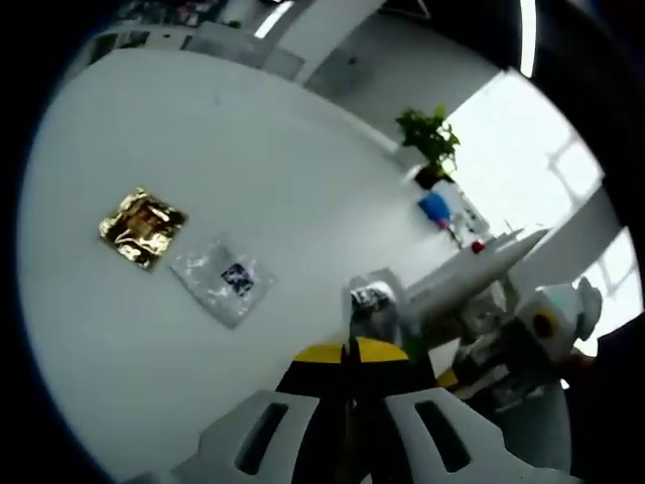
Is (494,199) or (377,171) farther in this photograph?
(494,199)

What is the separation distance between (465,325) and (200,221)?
0.799ft

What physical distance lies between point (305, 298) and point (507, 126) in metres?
2.53

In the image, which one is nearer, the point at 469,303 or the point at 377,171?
the point at 469,303

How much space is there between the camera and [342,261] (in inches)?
9.50

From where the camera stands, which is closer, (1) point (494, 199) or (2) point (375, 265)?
(2) point (375, 265)

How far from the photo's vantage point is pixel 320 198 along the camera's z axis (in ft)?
0.97

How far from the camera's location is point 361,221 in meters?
0.33

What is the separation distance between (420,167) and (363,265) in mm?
945

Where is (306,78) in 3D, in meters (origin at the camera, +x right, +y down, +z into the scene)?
(-0.468, -2.177, 2.071)

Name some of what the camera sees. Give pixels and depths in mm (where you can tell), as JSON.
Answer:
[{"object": "gold sachet", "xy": [141, 228]}, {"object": "potted plant", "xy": [430, 141], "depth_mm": 817}]

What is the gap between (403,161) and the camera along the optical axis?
0.91m

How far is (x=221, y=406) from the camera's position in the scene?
0.09 m

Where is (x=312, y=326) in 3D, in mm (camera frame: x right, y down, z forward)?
(-25, 63, 165)

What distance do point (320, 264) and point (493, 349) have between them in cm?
20.0

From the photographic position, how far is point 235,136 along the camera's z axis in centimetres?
25.2

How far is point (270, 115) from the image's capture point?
37.8 centimetres

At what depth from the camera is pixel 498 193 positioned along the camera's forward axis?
1720 mm
